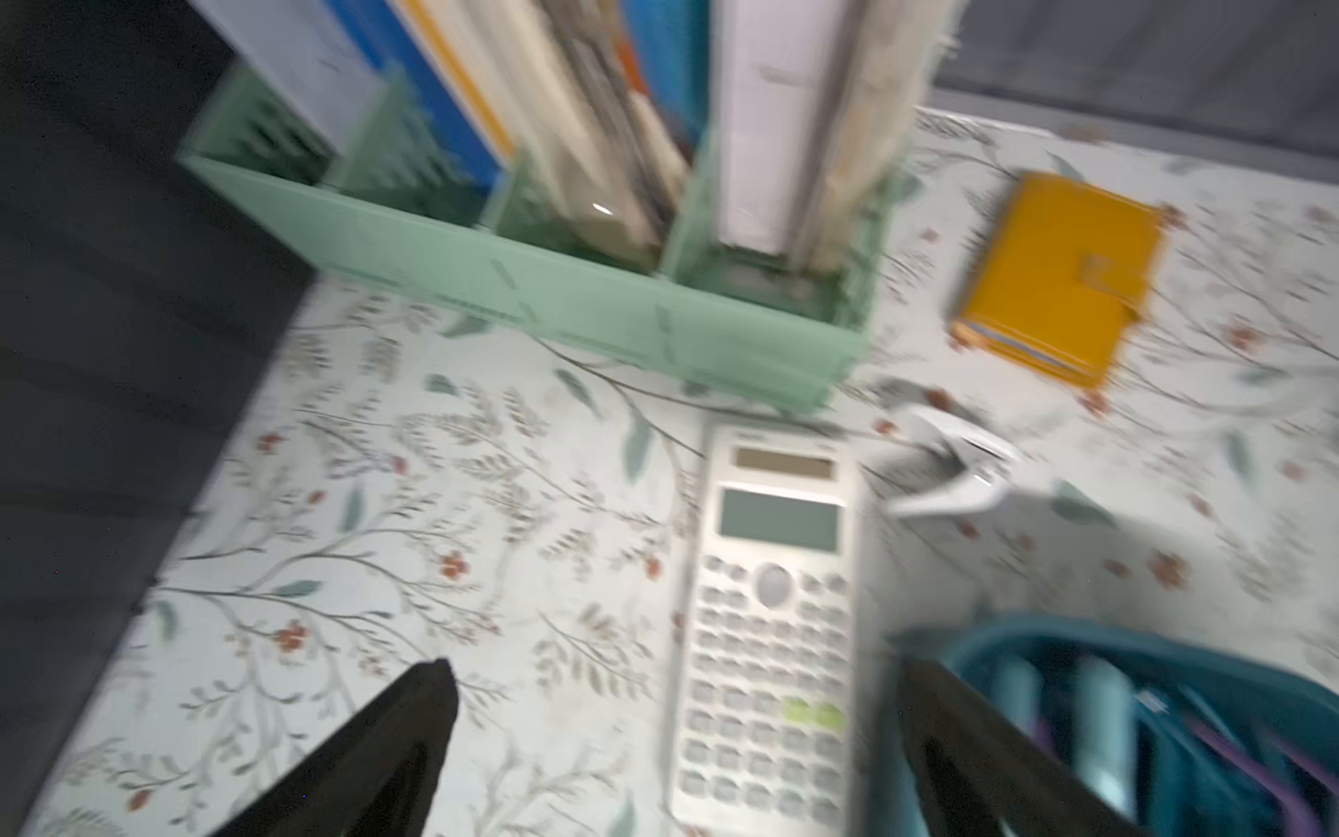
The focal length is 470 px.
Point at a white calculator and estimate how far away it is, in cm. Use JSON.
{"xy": [770, 637], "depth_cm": 21.5}
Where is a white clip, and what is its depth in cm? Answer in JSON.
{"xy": [988, 482], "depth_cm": 21.9}
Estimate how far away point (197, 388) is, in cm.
29.9
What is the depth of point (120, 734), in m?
0.24
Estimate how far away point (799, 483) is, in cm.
23.4
